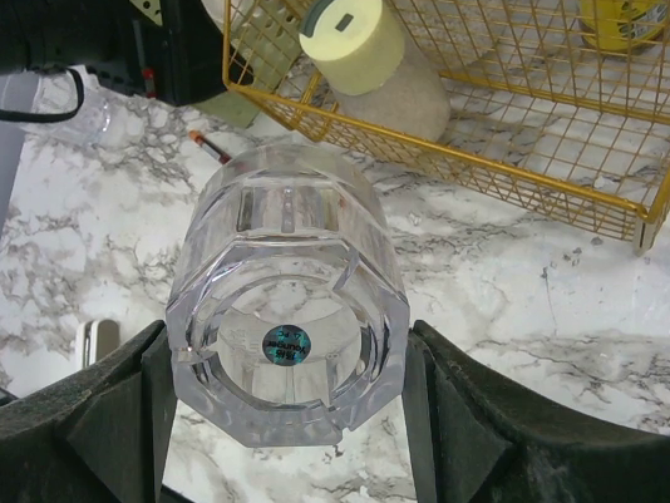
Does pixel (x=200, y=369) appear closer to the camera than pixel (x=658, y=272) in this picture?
Yes.
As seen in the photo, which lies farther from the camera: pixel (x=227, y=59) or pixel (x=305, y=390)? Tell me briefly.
Comparing pixel (x=305, y=390) and pixel (x=227, y=59), the more distant object is pixel (x=227, y=59).
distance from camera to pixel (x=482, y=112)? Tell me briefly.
Pixel (x=482, y=112) is at a depth of 36.0 cm.
